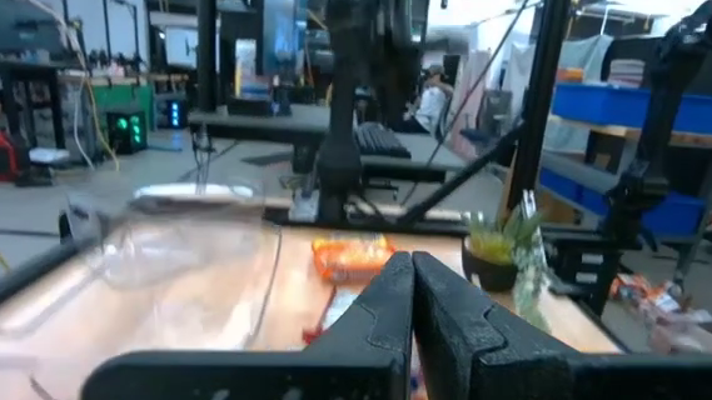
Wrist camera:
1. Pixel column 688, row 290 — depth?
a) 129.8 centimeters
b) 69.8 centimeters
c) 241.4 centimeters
c)
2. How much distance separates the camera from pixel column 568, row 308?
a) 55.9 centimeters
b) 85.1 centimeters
a)
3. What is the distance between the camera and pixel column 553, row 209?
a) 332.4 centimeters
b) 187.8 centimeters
a)
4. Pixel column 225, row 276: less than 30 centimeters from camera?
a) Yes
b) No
b)
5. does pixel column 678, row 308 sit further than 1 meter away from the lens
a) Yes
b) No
a)
